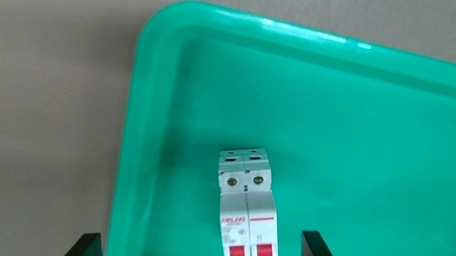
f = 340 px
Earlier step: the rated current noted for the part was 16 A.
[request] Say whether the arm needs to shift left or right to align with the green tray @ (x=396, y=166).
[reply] Right
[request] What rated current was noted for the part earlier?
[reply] The rated current noted earlier was 16 A.
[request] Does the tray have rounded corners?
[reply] Yes, it does.
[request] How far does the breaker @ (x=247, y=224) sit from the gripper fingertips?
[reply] 2.2 in
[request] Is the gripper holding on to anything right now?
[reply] No, its jaws are apart and nothing is held between the parts that can be seen.
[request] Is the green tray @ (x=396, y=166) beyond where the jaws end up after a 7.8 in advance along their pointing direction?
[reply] No
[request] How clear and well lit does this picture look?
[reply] It is evenly lit and fairly clear, though the low resolution makes small print hard to read.
